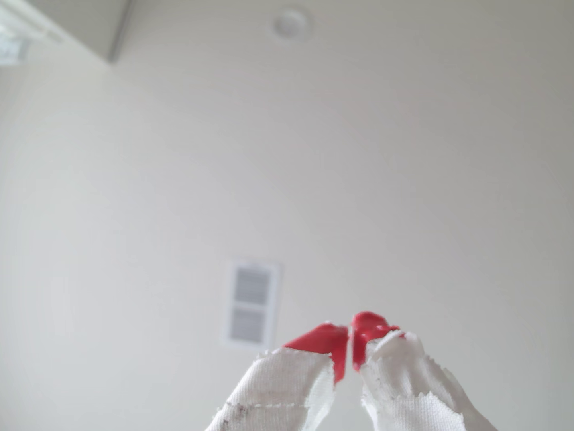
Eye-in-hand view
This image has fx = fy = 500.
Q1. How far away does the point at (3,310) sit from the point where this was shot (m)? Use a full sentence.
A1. The distance from the camera to the point at (3,310) comes out to 1.88 m.

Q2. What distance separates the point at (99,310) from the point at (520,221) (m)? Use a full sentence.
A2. The vector from the point at (99,310) to the point at (520,221) has a length of 1.72 m.

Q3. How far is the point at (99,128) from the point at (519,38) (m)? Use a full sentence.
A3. From the point at (99,128) to the point at (519,38) it is 1.79 m.

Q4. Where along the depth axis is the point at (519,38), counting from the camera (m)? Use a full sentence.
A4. The point at (519,38) appears at a camera distance of 1.76 m.

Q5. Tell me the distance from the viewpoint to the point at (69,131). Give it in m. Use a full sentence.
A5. The point at (69,131) has a depth from the camera of 1.86 m.

